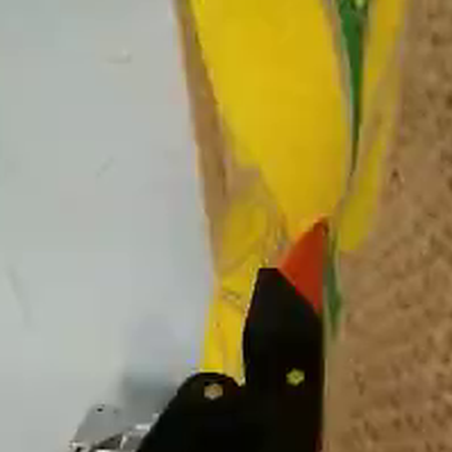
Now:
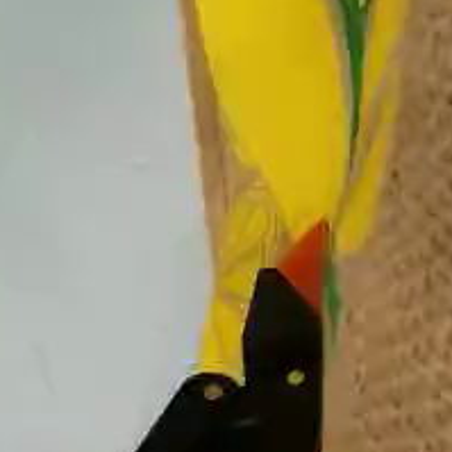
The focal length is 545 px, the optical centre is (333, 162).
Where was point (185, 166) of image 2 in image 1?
[167, 59]
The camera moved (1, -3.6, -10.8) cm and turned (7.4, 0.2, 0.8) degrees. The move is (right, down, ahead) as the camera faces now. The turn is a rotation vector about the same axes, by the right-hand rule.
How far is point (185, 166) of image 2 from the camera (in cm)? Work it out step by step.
Same point in image 1: (167, 59)
Lens distortion: small
With the camera's turn undone = (167, 59) rotated by (-7.4, -0.2, -0.8) degrees = (167, 133)
Shift in y = 133 − 166 = -33 px
Pixels from centre = 133 − 162 = -29 px
Depth = (focal length × move down − pixels from centre × move ahead) / shift = (545 × (-3.6) − (-29) × (-10.8)) / (-33) = (-1962 − 313.2) / (-33) = -2275.2 / (-33) = 68.9 cm
